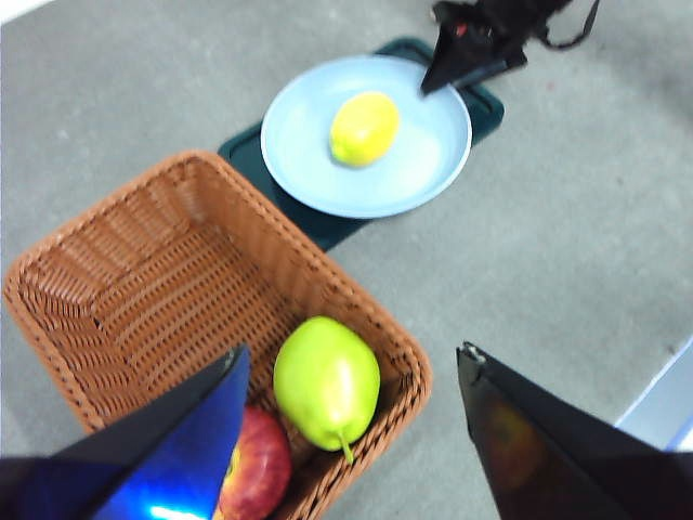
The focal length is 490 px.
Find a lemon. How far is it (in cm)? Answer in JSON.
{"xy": [364, 127], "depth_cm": 43.8}
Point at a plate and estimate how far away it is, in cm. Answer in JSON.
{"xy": [432, 153], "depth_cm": 48.2}
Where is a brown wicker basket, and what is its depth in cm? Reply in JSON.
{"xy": [141, 271], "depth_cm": 43.1}
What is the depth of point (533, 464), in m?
0.091
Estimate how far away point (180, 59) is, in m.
0.577
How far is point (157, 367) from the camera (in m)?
0.388
